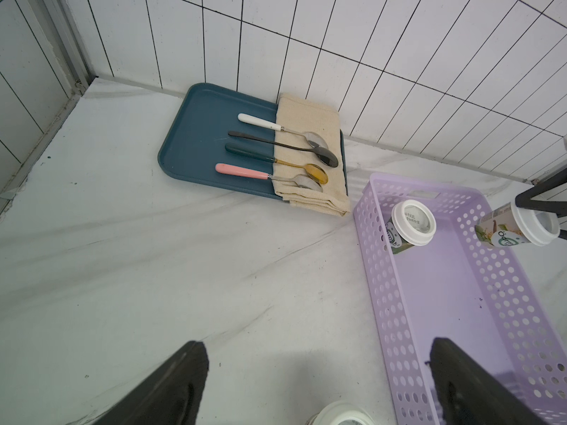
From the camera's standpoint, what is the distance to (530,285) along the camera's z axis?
327 mm

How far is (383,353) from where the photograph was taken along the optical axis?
30.9cm

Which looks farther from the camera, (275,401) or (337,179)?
(337,179)

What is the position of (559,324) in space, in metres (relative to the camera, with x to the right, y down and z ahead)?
(0.559, 0.214, 0.419)

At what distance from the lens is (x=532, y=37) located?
0.379 meters

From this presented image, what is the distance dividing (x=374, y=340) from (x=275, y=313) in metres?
0.144

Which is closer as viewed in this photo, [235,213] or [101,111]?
[235,213]

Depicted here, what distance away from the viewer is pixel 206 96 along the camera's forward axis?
0.483m

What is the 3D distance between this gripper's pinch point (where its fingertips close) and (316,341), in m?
0.239

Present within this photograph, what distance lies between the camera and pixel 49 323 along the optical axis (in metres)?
0.264

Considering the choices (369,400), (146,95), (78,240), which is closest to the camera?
(369,400)

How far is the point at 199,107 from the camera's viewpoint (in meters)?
0.464

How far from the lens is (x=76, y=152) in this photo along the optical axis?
37.0 cm

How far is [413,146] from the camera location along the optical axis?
1.907ft

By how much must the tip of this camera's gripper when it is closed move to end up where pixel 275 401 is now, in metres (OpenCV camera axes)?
(-0.019, 0.145, 0.172)

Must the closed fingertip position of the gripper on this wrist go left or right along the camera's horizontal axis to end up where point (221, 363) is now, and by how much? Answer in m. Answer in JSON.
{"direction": "left", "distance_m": 0.078}

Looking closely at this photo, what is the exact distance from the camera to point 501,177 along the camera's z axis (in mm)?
654

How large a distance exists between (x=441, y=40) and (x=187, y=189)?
19.33 inches

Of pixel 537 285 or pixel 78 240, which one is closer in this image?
pixel 78 240

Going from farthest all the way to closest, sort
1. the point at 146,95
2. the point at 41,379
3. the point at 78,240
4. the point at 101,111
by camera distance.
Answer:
the point at 146,95
the point at 101,111
the point at 78,240
the point at 41,379

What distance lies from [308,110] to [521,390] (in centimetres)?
57.5

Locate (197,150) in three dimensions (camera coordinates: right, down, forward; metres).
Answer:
(-0.139, -0.096, 0.412)

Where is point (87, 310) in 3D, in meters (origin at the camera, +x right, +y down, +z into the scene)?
(-0.204, 0.096, 0.275)

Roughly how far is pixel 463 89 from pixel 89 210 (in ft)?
2.220

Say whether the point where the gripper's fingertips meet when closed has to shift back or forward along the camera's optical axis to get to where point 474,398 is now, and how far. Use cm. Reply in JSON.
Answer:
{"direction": "back", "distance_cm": 3.4}

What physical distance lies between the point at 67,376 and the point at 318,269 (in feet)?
0.930

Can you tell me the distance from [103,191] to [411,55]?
0.537 meters
